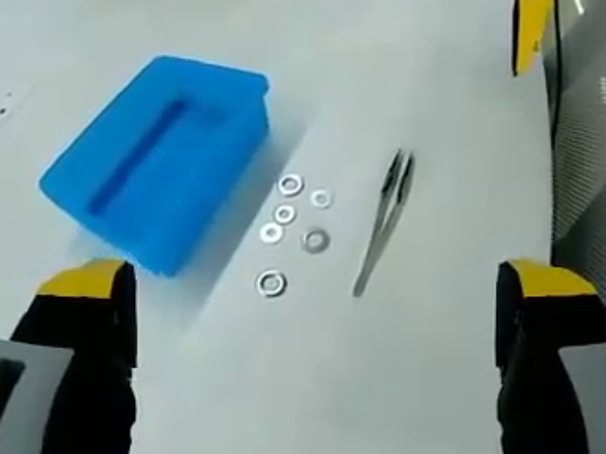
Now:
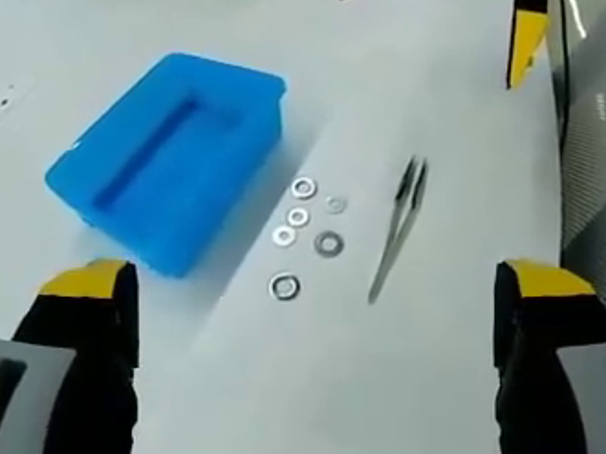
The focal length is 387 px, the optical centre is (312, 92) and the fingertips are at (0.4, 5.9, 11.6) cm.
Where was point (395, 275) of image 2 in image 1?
[381, 268]
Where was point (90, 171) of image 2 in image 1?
[83, 175]
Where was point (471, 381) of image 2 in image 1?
[462, 375]
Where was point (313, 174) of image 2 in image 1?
[300, 171]
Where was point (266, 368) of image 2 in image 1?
[255, 364]
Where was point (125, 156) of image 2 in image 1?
[117, 159]
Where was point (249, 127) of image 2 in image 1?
[236, 125]
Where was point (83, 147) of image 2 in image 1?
[76, 152]
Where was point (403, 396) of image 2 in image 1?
[392, 390]
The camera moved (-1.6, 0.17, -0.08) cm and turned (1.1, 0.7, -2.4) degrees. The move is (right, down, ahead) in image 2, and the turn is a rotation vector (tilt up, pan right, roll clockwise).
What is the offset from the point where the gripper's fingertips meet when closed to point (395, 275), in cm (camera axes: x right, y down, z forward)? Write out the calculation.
Match in image 1: (381, 268)
Lens distortion: too large to triangulate
Depth by eye: about 22.4 cm
Right of the camera: about 5.3 cm
Down from the camera: about 11.8 cm
From the fingertips = (right, down, depth) - fingertips = (5.3, 11.8, 22.4) - (0.4, 5.9, 11.6) = (4.9, 5.9, 10.8) cm
Between the fingers? no
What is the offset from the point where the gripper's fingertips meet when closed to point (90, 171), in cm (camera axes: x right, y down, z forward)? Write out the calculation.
Match in image 1: (83, 175)
Lens distortion: too large to triangulate
Depth by eye: about 26.4 cm
Right of the camera: about -17.5 cm
Down from the camera: about 6.2 cm
From the fingertips = (right, down, depth) - fingertips = (-17.5, 6.2, 26.4) - (0.4, 5.9, 11.6) = (-17.9, 0.3, 14.8) cm
Between the fingers? no
